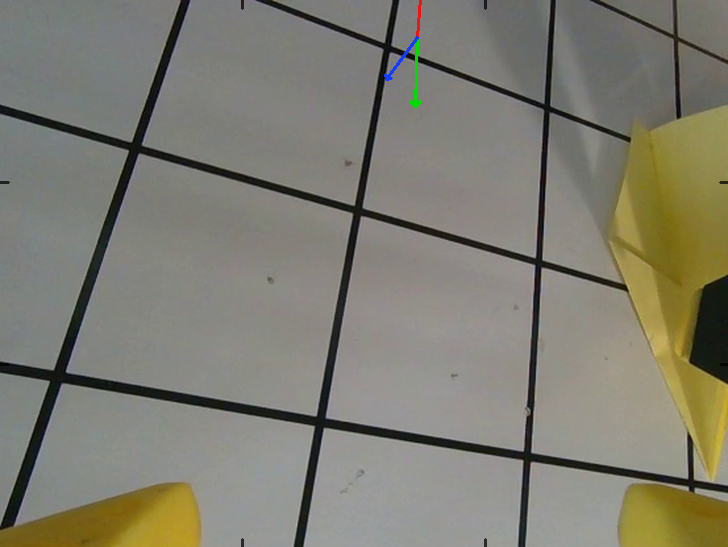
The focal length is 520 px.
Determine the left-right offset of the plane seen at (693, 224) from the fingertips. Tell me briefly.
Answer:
From here, 16.6 cm to the right.
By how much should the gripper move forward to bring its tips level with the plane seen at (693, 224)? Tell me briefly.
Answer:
22.4 cm forward.
